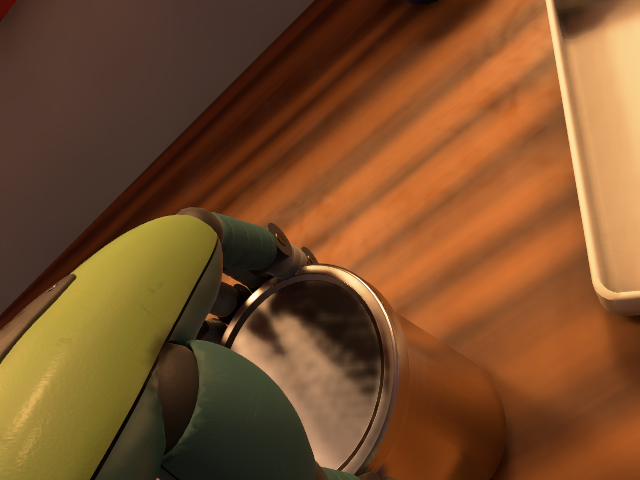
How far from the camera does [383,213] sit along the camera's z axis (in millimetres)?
351

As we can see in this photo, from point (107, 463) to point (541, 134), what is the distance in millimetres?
306

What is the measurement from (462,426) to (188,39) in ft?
1.96

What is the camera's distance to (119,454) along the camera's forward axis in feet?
0.24

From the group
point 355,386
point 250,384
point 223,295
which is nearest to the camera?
point 250,384

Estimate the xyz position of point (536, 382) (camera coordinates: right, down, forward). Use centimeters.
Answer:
(11.3, 7.4, 24.5)

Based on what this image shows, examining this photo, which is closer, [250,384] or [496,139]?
[250,384]

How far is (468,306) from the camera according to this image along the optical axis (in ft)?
0.93

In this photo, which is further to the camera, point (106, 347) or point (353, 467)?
point (353, 467)

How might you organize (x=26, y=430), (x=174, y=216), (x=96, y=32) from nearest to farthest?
(x=26, y=430) < (x=174, y=216) < (x=96, y=32)

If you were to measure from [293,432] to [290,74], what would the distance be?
1.493ft

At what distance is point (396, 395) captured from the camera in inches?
5.83

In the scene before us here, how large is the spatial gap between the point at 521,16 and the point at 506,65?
0.04 metres

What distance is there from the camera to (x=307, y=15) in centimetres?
53.2

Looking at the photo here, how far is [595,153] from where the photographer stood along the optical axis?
0.895 ft

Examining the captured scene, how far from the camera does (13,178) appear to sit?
672mm

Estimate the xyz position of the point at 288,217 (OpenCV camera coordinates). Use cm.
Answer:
(-2.7, -2.0, 41.0)

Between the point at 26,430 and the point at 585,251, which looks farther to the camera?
the point at 585,251

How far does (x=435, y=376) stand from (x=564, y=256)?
129mm

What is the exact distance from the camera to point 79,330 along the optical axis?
0.279 ft

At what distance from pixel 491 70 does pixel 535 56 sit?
1.19 inches

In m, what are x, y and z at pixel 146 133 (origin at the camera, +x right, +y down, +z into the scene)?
(-0.257, -0.158, 0.696)

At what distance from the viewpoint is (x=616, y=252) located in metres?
0.24
